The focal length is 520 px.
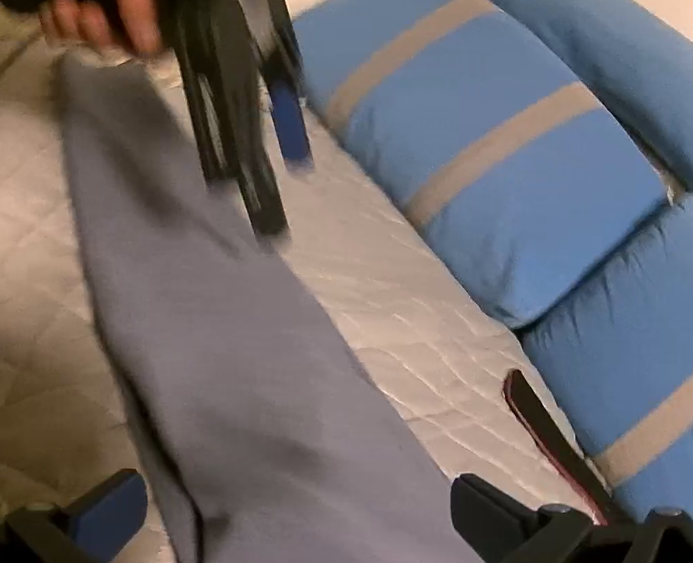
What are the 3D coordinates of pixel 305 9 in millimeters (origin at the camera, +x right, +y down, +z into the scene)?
(-56, -446, 752)

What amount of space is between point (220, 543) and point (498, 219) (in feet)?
1.76

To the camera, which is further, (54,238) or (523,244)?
(523,244)

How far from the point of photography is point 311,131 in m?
0.74

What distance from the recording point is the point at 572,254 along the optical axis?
0.60 m

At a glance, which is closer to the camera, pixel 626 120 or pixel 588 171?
pixel 588 171

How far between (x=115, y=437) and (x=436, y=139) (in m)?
0.58

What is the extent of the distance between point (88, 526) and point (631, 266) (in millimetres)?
620

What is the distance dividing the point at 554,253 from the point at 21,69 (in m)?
0.62

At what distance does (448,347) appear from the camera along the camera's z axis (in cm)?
48.2

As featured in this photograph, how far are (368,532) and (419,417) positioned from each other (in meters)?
0.15

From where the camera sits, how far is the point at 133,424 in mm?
209

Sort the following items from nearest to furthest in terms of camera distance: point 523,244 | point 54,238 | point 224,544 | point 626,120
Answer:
point 224,544 < point 54,238 < point 523,244 < point 626,120

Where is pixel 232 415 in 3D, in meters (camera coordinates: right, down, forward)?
(-0.055, 0.065, 0.240)

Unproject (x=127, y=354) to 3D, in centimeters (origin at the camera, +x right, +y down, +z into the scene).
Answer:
(-10.6, 3.3, 23.1)

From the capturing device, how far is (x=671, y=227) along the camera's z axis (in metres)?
0.55

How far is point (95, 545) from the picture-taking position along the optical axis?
0.288 ft

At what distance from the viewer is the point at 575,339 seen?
0.57 m

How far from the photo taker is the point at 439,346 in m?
0.47

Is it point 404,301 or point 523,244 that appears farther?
point 523,244

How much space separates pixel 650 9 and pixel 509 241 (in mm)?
711

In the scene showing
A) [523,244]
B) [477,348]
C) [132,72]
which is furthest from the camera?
[523,244]

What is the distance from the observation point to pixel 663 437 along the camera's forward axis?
48.1cm
